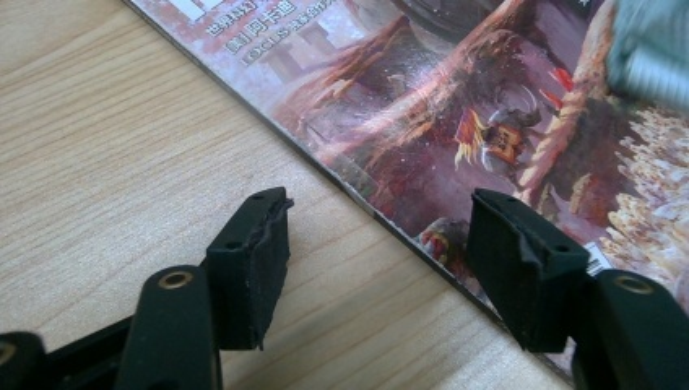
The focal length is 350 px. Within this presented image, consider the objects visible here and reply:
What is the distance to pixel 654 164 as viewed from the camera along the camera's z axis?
5.08 inches

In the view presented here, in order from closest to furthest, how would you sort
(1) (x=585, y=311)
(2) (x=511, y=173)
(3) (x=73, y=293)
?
(1) (x=585, y=311)
(3) (x=73, y=293)
(2) (x=511, y=173)

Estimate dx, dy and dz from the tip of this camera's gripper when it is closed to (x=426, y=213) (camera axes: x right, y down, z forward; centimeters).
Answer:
(1.6, -0.1, 0.2)

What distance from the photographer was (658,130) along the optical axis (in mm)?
134

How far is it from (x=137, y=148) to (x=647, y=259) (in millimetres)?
172

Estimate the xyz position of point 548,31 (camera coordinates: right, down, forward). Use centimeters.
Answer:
(8.5, -6.7, 14.4)

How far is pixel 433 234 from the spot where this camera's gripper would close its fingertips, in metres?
0.019

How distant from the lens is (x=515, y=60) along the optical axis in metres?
0.139

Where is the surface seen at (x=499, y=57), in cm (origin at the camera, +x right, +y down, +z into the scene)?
(6.2, -5.4, 13.9)

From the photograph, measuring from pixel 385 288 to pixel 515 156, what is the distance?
0.220 feet

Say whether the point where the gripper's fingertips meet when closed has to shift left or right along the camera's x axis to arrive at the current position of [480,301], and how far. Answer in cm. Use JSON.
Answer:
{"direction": "right", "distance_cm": 3.0}

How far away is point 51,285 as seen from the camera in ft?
0.315

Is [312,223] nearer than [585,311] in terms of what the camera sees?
No

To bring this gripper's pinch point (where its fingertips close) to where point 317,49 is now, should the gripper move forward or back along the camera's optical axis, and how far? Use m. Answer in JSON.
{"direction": "forward", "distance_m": 0.021}

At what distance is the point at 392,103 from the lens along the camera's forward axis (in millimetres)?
129

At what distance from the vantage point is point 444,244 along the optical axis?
110 millimetres

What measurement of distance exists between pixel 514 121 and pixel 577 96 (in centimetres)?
3.1

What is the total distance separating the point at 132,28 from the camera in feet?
0.421

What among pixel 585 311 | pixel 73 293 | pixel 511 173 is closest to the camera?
pixel 585 311

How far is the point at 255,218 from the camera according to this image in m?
0.077

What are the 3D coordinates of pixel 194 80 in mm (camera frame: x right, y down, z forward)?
(-53, -41, 124)

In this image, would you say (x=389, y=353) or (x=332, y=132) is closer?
(x=389, y=353)

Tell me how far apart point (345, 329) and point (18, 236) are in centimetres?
9.7

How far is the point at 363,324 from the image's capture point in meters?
0.102

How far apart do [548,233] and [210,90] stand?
0.112 m

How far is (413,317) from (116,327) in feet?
0.247
